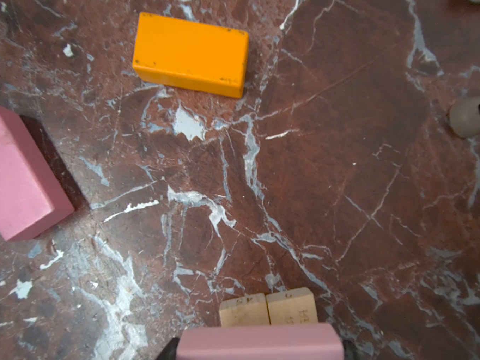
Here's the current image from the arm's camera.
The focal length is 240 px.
<question>Sweeping a ruler's edge top-to-bottom across the picture, which object does it meet first, the orange block located at <187, 55> or the tan block located at <290, 304>?
(a) the tan block
(b) the orange block</question>
<answer>b</answer>
<question>Which way does the orange block located at <187, 55> slide in the picture if it's pulled away from the tan block located at <290, 304>, left or right?
(a) left
(b) right</question>
<answer>a</answer>
<question>If a cover slid in from the right edge of the image, would the orange block located at <187, 55> be hidden after or before the tan block located at <290, 304>?
(a) after
(b) before</question>
<answer>a</answer>
<question>Working up from the photo's lower edge, would the orange block located at <187, 55> be met sooner than the tan block located at <290, 304>?
(a) yes
(b) no</question>
<answer>b</answer>
